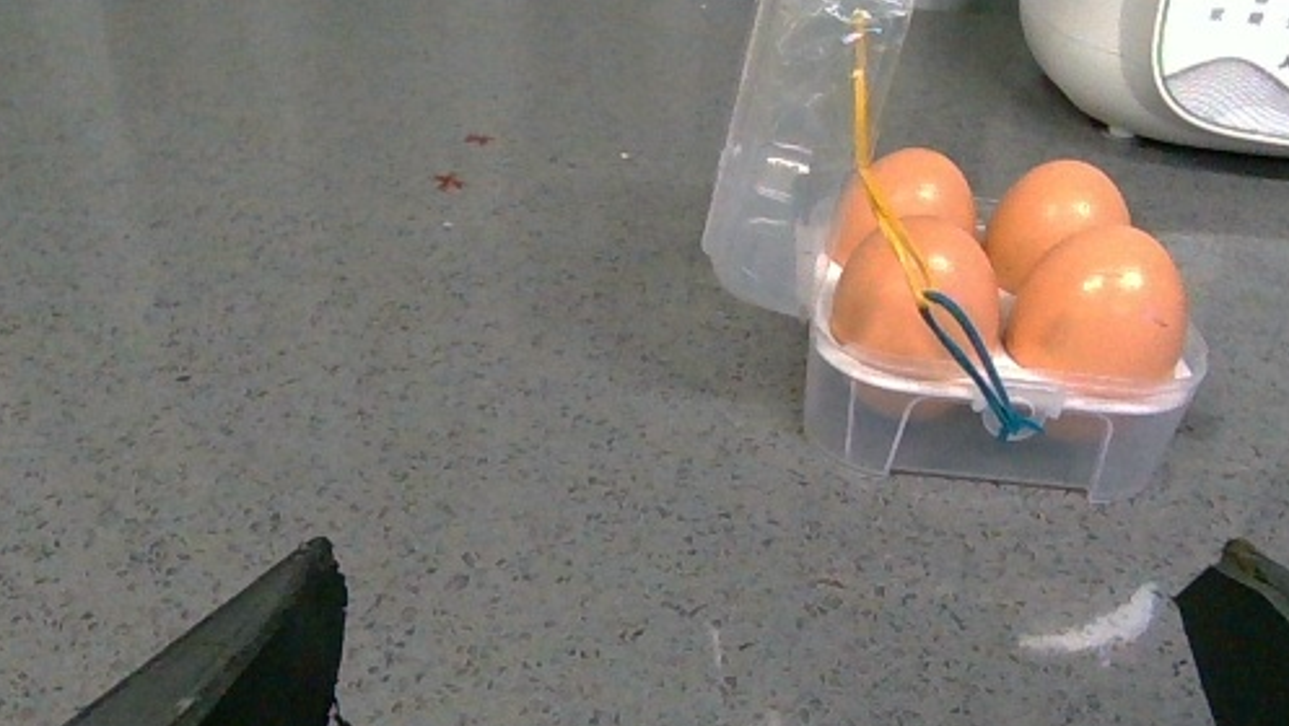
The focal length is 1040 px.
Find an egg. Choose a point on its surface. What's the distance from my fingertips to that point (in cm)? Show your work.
Where the fingertips would meet: pixel (764, 579), depth ≈ 10.2 cm
Egg: pixel (1098, 312), depth ≈ 24.6 cm
Forward = object depth - fingertip depth = 24.6 - 10.2 = 14.4 cm
Right of the fingertips ≈ 9.2 cm
Down from the fingertips ≈ -3.3 cm
Total distance = sqrt(forward^2 + right^2 + down^2) = sqrt(14.4^2 + 9.2^2 + (-3.3)^2) = 17.4 cm
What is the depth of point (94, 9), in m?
0.620
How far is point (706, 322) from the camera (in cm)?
33.2
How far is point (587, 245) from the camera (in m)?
0.376
